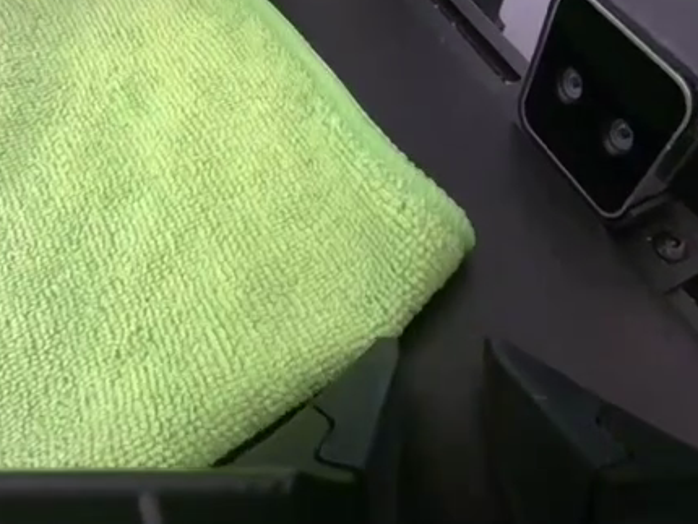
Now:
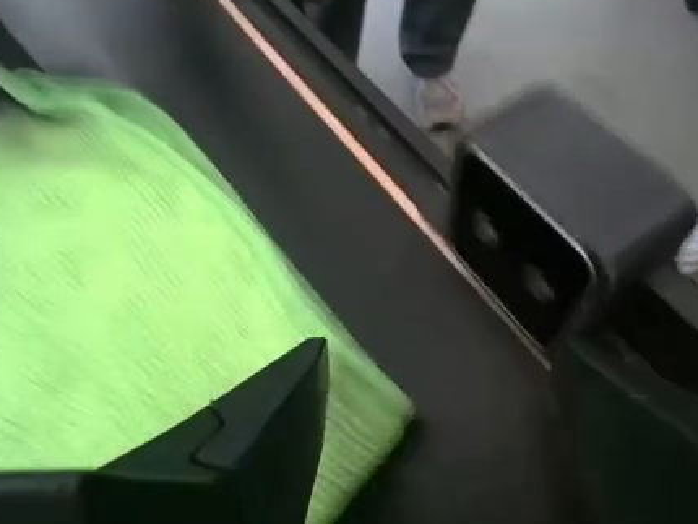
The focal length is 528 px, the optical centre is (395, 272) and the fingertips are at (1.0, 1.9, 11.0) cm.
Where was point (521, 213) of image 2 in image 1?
[618, 55]
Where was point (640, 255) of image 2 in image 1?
out of view
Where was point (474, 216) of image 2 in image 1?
[559, 76]
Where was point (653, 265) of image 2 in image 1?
out of view
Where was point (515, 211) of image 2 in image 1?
[610, 55]
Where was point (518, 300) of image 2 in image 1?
[588, 164]
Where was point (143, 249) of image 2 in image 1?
[206, 77]
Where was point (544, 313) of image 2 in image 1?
[616, 171]
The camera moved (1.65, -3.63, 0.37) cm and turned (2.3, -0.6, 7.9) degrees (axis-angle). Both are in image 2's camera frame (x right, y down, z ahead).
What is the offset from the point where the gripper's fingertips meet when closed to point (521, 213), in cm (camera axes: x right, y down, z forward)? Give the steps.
In image 1: (618, 55)
Lens distortion: small
Corrected for the turn = (618, 55) rotated by (-2.3, 0.6, -7.9) degrees = (591, 50)
Disparity in y = 50 - 213 = -163 px
Pixels from centre = 50 - 272 = -222 px
Depth = (focal length × move down - pixels from centre × move ahead) / disparity = (528 × (-3.63) - (-222) × 0.37) / (-163) = (-1916.64 - (-82.14)) / (-163) = -1834.5 / (-163) = 11.3 cm
Right of the camera = (x - centre x) × depth / focal length = (521 - 395) × 11.3 / 528 = 2.7 cm
Down from the camera = (y - centre y) × depth / focal length = (213 - 272) × 11.3 / 528 = -1.3 cm
Offset = (right, down, depth) - fingertips = (2.7, -1.3, 11.3) - (1.0, 1.9, 11.0) = (1.7, -3.2, 0.3) cm
Between the fingers? no
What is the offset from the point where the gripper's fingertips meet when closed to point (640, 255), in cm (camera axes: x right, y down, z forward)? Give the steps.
In image 1: out of view, so can't triangulate
Depth by eye ≈ 9.4 cm
Right of the camera = (x - centre x) × depth / focal length = (640 - 395) × 9.4 / 528 = 4.4 cm
Down from the camera = (y - centre y) × depth / focal length = (255 - 272) × 9.4 / 528 = -0.3 cm
Offset = (right, down, depth) - fingertips = (4.4, -0.3, 9.4) - (1.0, 1.9, 11.0) = (3.4, -2.2, -1.6) cm
Between the fingers? no
